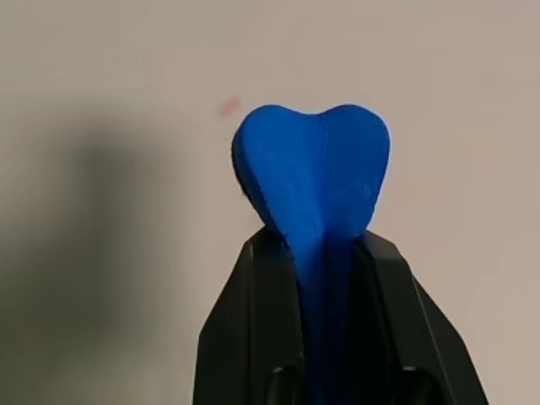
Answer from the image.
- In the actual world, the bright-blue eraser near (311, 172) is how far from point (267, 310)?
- 0.040 meters
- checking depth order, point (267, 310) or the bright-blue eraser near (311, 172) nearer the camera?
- point (267, 310)
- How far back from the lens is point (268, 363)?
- 0.083 meters
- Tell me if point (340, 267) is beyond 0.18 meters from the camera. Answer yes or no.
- no
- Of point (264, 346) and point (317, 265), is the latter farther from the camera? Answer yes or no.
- yes
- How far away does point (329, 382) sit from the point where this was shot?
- 0.115 meters
